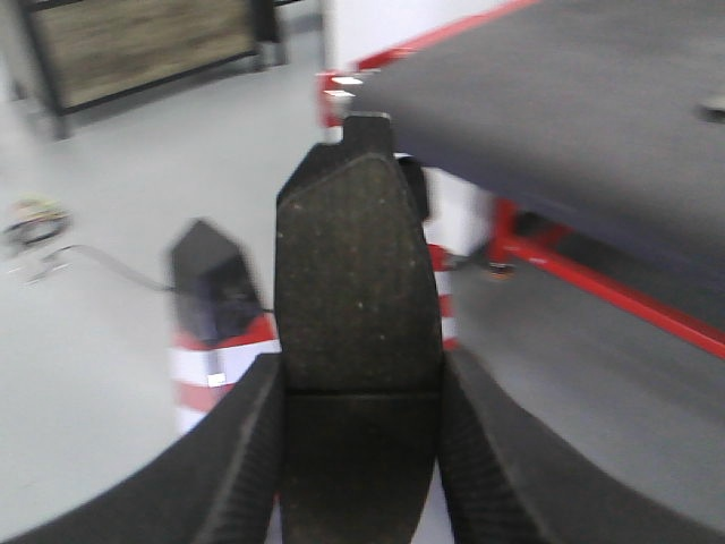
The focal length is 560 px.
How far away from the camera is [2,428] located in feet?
4.436

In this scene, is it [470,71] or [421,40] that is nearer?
[470,71]

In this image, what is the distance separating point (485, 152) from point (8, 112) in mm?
2888

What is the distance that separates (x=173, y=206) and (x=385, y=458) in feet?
6.915

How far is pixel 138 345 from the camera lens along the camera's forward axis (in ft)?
5.096

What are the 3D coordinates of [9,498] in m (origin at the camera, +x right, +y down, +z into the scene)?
(-0.760, 0.527, 1.212)

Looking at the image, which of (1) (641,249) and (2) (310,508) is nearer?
(2) (310,508)

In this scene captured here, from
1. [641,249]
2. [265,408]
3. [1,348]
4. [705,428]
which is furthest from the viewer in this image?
[1,348]

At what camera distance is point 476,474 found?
8.5cm

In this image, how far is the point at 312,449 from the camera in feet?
0.393

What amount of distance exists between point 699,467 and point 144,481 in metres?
1.451

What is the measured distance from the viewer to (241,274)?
32.87 inches

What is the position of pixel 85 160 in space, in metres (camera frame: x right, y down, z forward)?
(-1.175, -0.400, 2.398)

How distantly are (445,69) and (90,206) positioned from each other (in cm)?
168.1

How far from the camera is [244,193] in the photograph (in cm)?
215.8

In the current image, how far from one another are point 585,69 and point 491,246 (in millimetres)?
914

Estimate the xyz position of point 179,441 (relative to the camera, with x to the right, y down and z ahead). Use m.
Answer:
(-0.028, 0.029, 0.086)

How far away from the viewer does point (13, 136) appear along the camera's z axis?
260.7 centimetres

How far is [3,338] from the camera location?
5.210 feet

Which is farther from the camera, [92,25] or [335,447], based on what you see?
[92,25]

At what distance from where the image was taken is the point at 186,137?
254.1 cm

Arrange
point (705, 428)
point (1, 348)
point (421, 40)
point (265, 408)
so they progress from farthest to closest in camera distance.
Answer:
point (1, 348) > point (705, 428) > point (421, 40) > point (265, 408)

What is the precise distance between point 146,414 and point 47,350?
0.403 meters
